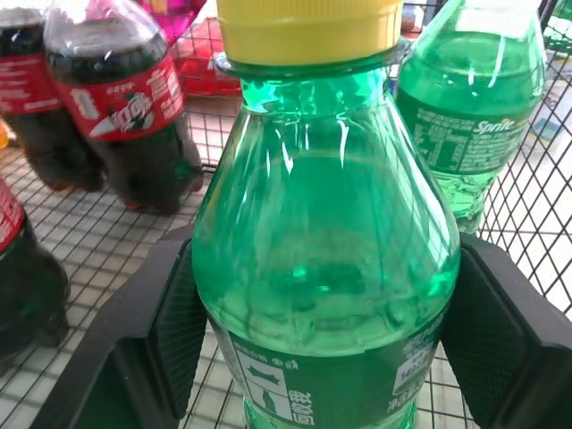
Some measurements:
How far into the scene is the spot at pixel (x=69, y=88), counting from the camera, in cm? I'd say 18.6 centimeters.
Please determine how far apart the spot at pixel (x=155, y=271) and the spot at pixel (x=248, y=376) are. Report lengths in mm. Estimated: 30 millimeters.
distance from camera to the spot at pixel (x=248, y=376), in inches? Roughly 2.9 inches from the viewpoint.
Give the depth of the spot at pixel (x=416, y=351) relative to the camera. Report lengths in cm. 6.8 centimeters.
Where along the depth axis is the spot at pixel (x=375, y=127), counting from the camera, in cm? It's about 6.4 centimeters away.
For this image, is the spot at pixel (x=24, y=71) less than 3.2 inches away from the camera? no
